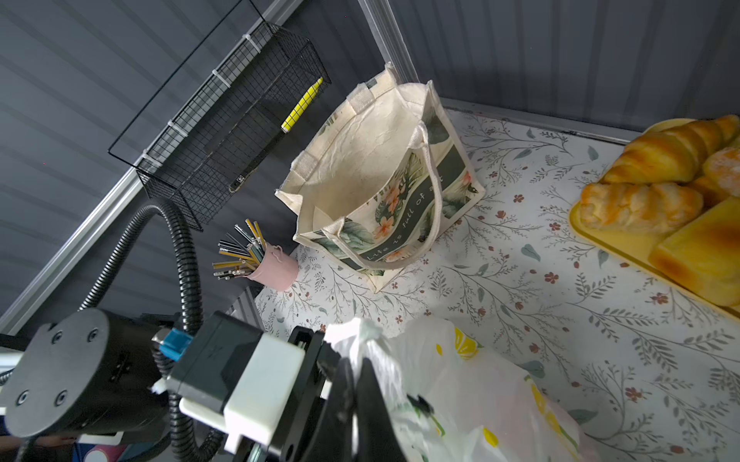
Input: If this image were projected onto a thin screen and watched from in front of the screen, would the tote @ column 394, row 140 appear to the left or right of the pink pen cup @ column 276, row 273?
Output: Right.
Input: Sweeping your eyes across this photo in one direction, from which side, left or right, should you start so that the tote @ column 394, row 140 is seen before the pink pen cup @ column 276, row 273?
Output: Right.
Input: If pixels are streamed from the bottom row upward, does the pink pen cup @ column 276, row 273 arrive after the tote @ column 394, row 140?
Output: No.
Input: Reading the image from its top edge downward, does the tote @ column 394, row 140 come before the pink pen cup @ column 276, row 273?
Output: Yes.
